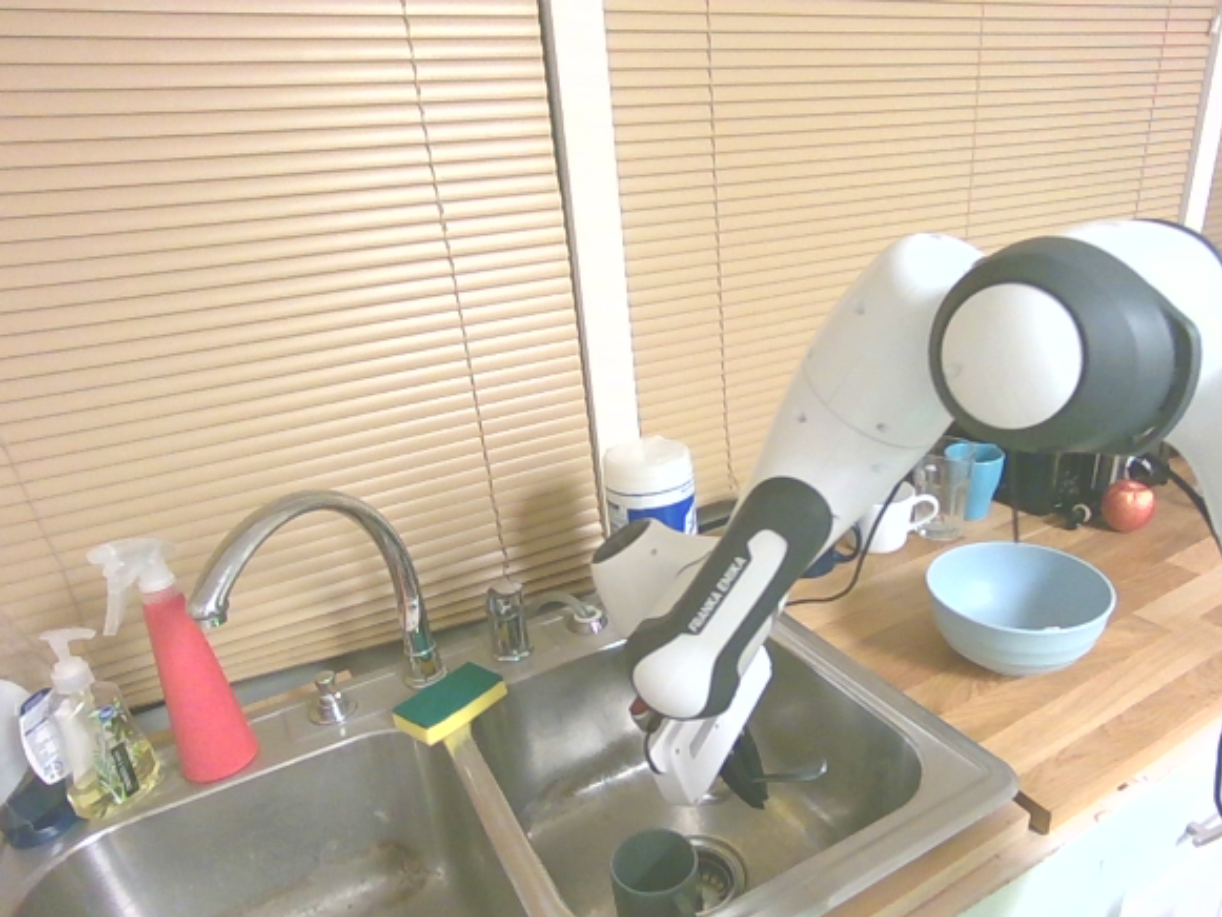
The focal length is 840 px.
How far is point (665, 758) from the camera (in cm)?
78.0
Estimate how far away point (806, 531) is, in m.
0.561
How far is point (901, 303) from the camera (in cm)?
49.3
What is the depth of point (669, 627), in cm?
64.5
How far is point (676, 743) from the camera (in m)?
0.785
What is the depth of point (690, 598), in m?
0.624
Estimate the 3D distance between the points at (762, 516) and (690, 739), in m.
0.325
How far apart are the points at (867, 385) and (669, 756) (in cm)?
41.9
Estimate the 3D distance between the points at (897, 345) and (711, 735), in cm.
47.0
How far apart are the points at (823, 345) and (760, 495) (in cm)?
10.7
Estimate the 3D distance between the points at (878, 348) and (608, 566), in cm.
34.6
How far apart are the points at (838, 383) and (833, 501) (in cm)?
8.0
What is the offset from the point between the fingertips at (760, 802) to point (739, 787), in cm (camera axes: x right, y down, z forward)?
-2.5, -2.4, -2.3
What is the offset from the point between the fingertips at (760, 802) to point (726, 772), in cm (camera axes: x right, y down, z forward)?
-3.9, -4.3, -3.5
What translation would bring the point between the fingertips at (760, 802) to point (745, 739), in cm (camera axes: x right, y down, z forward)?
-1.8, -7.5, -2.5
